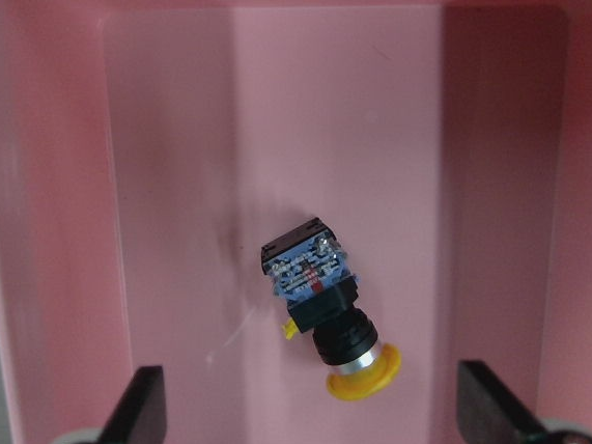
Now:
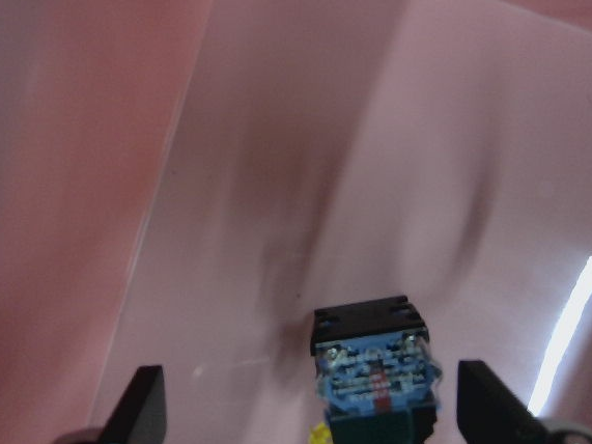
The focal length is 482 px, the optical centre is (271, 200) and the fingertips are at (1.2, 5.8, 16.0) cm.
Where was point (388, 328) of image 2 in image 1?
[304, 238]
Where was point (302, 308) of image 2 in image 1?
[247, 255]
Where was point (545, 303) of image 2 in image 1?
[402, 189]
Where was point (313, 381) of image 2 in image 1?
[271, 290]
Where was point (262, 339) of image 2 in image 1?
[232, 280]
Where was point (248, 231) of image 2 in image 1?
[191, 221]
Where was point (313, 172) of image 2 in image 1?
[218, 164]
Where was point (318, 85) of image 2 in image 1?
[199, 104]
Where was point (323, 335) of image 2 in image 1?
[267, 258]
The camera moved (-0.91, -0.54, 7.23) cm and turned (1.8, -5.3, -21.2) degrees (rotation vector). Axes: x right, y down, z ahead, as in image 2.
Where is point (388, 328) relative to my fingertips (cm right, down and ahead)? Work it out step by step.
In image 1: (304, 238)
Lens distortion: small
With the camera's turn undone = (304, 238) rotated by (-1.8, 5.3, 21.2) degrees = (329, 271)
Shift in x = 329 - 388 = -59 px
Pixels from centre = 329 - 271 = 58 px
Depth = (focal length * move right - pixels from centre * move ahead) / shift = (482 * (-0.91) - 58 * 7.23) / (-59) = (-438.62 - 419.34) / (-59) = -857.96 / (-59) = 14.5 cm
Right of the camera = (x - centre x) * depth / focal length = (388 - 271) * 14.5 / 482 = 3.5 cm
Down from the camera = (y - centre y) * depth / focal length = (328 - 200) * 14.5 / 482 = 3.9 cm
Offset = (right, down, depth) - fingertips = (3.5, 3.9, 14.5) - (1.2, 5.8, 16.0) = (2.3, -1.9, -1.5) cm
If I closed now, would that point be between the fingertips? no
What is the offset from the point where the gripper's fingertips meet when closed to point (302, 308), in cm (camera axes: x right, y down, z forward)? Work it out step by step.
In image 1: (247, 255)
Lens distortion: small
With the camera's turn undone = (247, 255) rotated by (-1.8, 5.3, 21.2) degrees = (270, 266)
Shift in y = 266 - 308 = -42 px
Pixels from centre = 266 - 200 = 66 px
Depth = (focal length * move down - pixels from centre * move ahead) / shift = (482 * (-0.54) - 66 * 7.23) / (-42) = (-260.28 - 477.18) / (-42) = -737.46 / (-42) = 17.6 cm
Right of the camera = (x - centre x) * depth / focal length = (302 - 271) * 17.6 / 482 = 1.1 cm
Down from the camera = (y - centre y) * depth / focal length = (308 - 200) * 17.6 / 482 = 3.9 cm
Offset = (right, down, depth) - fingertips = (1.1, 3.9, 17.6) - (1.2, 5.8, 16.0) = (-0.1, -1.9, 1.6) cm
If I closed now, would that point be between the fingertips? no
